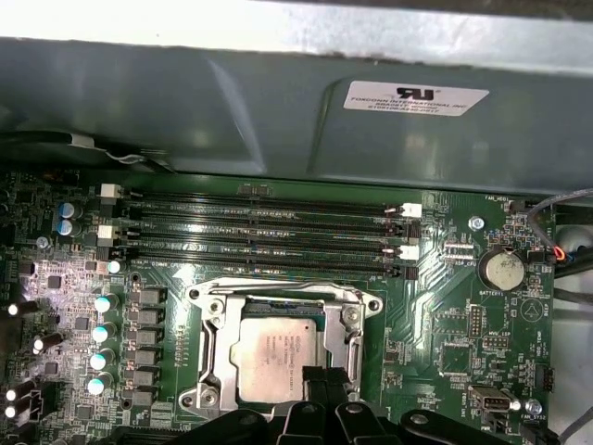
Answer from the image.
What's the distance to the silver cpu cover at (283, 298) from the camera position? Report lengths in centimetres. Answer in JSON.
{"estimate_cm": 18.7}
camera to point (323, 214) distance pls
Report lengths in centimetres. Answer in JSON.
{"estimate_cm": 19.3}
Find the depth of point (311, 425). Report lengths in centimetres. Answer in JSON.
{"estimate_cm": 9.5}
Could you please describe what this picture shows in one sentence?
A robot gripper is reaching over a green circuit board with a processor in a metal socket frame, long dark memory slots and a coin-shaped battery, inside a metal case.
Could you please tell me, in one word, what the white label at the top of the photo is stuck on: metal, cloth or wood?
Metal
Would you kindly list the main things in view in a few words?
Circuit board, processor, memory slots, round battery, capacitors, cables, white label, metal case, black gripper
